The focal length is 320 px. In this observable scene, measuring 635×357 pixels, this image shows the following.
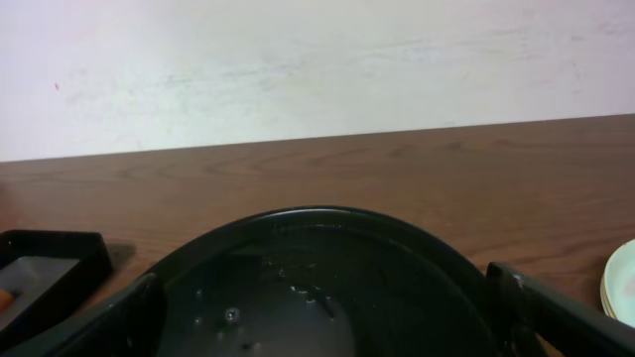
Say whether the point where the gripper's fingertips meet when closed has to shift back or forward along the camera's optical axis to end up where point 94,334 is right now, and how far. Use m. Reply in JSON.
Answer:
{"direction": "back", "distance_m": 0.028}

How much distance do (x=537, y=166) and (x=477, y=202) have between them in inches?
5.06

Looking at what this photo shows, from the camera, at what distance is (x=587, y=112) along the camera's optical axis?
0.544m

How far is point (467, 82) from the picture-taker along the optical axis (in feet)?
1.812

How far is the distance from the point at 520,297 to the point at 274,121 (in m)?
0.583

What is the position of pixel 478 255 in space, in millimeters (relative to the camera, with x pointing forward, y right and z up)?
(322, 165, -79)

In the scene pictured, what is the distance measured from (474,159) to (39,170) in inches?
35.12

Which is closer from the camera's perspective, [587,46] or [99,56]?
[587,46]

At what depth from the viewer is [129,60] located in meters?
0.610

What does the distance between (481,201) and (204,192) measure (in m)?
0.401

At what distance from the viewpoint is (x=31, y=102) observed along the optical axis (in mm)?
700

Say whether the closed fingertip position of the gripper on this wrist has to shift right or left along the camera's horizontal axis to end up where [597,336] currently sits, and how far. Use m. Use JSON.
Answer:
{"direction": "right", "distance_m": 0.052}

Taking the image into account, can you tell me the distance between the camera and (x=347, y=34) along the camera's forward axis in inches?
21.15

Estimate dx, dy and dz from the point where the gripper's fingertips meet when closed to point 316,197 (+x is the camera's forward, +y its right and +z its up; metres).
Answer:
(0.363, 0.002, 0.006)

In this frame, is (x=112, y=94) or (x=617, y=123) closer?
(x=617, y=123)

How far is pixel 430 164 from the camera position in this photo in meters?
0.492

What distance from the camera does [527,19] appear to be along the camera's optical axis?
49.3 cm

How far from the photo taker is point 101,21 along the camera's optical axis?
1.904 feet

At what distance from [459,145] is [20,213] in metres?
0.751

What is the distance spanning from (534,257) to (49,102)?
35.78 inches

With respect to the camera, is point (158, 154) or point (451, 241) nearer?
point (451, 241)

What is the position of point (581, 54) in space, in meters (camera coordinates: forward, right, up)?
(0.503, 0.422, 0.194)

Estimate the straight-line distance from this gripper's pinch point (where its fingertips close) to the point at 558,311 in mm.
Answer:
59

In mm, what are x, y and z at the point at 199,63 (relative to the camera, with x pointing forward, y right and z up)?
(590, -211, 209)

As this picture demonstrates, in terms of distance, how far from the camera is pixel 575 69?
51.5cm

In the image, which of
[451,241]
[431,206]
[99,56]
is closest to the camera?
[451,241]

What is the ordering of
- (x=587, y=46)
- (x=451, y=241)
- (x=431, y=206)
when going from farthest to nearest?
(x=587, y=46) → (x=431, y=206) → (x=451, y=241)
